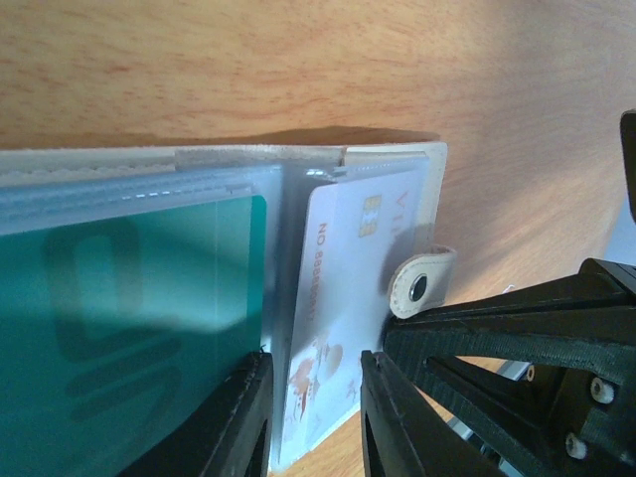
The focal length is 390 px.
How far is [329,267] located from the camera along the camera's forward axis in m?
0.102

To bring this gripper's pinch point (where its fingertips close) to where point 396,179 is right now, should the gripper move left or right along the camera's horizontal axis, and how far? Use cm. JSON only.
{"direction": "right", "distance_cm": 2.4}

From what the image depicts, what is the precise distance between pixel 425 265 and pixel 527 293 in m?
0.042

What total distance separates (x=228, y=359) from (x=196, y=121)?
1.99 inches

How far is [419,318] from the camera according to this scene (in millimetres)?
136

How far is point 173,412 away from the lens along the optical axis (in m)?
0.078

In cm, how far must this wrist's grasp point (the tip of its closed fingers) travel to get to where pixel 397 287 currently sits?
4.0

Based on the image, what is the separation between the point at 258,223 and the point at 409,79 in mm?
70

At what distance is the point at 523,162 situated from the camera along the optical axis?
0.204 m

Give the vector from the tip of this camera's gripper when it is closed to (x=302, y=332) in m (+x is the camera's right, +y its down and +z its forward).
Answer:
(-0.004, -0.009, 0.006)

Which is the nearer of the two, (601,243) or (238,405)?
(238,405)

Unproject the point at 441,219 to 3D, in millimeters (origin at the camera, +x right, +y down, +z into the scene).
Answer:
(52, -7, 160)

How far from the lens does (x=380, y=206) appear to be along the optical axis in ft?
0.369

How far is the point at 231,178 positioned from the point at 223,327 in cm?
3.1

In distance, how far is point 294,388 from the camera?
0.352ft

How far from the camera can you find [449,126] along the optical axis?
14.1 cm

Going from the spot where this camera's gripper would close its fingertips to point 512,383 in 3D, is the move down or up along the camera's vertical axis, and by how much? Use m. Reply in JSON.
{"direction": "down", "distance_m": 0.023}

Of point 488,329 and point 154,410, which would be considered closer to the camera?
point 154,410

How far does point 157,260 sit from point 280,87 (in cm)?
4.7

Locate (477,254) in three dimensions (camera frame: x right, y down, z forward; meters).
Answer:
(0.084, 0.010, 0.200)

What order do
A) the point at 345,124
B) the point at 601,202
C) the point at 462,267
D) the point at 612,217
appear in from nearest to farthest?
the point at 345,124 < the point at 462,267 < the point at 601,202 < the point at 612,217

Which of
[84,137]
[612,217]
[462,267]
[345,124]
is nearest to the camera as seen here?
[84,137]

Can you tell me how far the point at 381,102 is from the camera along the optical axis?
112 millimetres

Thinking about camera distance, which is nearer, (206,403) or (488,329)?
(206,403)

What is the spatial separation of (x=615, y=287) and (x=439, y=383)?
0.068 metres

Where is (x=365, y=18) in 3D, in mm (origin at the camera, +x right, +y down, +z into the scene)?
(13, -55, 97)

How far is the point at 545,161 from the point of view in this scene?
0.746ft
